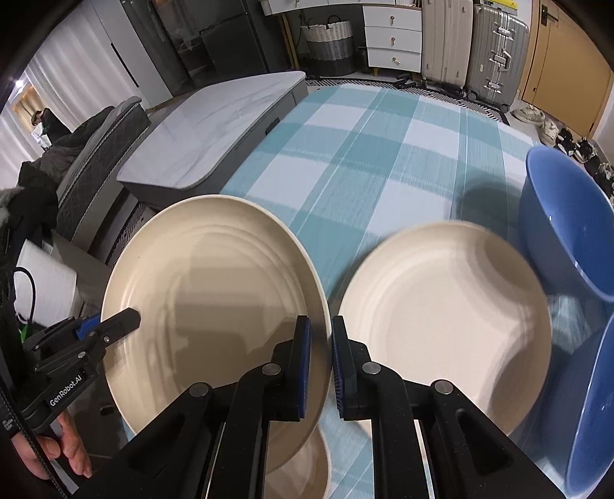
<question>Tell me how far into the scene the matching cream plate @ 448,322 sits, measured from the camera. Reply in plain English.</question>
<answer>I'd estimate 172 mm.</answer>
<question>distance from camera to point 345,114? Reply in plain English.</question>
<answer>Around 308 mm.</answer>
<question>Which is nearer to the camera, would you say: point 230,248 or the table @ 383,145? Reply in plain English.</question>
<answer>Point 230,248, by the look of it.</answer>
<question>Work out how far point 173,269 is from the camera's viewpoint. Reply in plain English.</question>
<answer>Looks like 156 mm.</answer>
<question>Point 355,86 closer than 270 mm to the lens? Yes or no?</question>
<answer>no</answer>
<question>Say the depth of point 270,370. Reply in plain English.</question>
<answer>Looks like 75 mm.</answer>
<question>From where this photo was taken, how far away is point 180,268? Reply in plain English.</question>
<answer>The depth is 156 mm.</answer>
